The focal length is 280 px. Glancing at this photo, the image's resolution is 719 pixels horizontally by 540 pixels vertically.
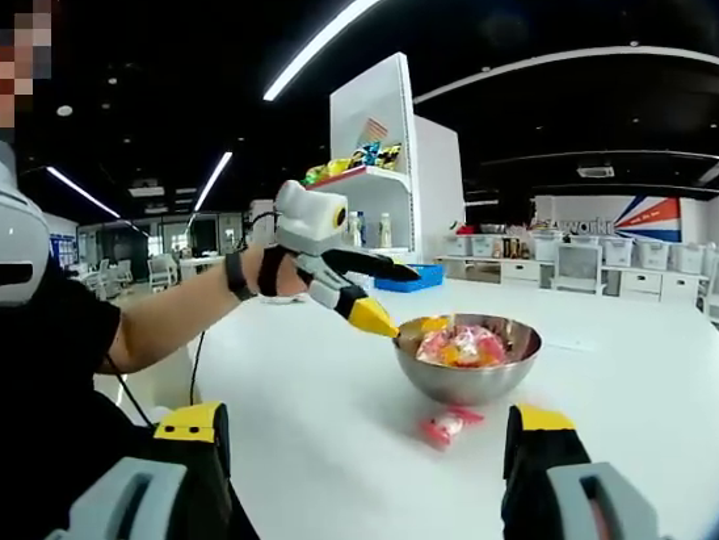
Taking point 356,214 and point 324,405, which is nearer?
point 324,405

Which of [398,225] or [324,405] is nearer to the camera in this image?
[324,405]

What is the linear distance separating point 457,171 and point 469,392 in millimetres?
3857

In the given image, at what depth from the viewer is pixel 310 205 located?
11.30 inches

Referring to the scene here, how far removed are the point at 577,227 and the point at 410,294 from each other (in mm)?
8220

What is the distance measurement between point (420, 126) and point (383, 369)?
335.8 cm

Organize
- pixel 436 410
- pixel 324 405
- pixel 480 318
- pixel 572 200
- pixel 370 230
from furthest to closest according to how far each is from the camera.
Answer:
pixel 572 200 → pixel 370 230 → pixel 480 318 → pixel 324 405 → pixel 436 410

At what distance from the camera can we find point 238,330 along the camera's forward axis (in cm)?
66.6

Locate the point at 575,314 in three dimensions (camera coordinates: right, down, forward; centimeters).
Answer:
(61.7, 12.4, 60.7)

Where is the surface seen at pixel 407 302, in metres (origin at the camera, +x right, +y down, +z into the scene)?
(0.159, 0.109, 0.906)

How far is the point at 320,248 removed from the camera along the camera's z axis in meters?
0.305

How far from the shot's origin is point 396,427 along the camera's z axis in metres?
0.284

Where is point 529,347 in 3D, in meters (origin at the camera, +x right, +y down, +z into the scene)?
(0.225, 0.101, 0.306)

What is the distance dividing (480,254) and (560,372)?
2.507 m

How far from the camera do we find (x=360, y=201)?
154.9cm

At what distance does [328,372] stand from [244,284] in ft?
0.698

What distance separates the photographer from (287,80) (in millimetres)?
2150

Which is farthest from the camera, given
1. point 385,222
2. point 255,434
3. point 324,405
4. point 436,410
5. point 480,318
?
point 385,222

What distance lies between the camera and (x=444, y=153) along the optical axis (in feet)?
11.083

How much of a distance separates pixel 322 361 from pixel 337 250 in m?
0.234

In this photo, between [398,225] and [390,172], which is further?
[398,225]

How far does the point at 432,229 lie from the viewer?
10.500ft

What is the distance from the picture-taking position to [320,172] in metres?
1.506
